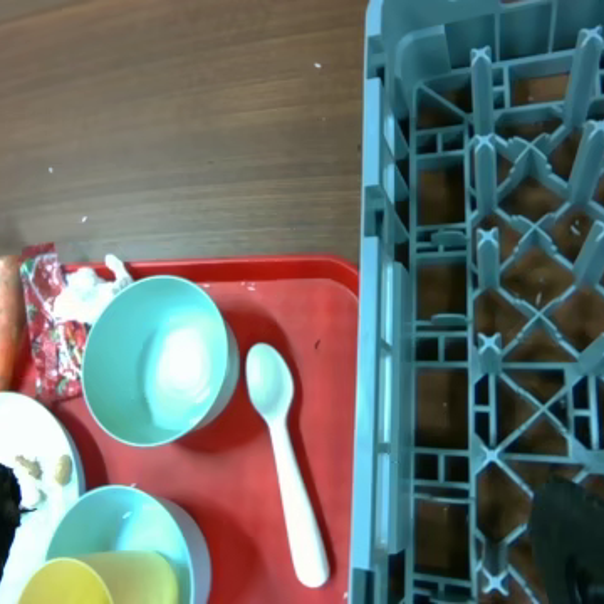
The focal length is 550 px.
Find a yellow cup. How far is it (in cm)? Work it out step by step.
Location: (111, 577)
Opposite edges: (32, 577), (175, 577)
Size in the image = 175 - 32 = 143 px
Real size ≈ 8.6 cm
Distance from the camera = focal length · real size / size in the image = 550 · 8.6 / 143 = 33.1 cm
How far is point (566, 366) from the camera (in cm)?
30.8
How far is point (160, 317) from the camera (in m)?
0.424
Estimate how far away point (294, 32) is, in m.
0.465
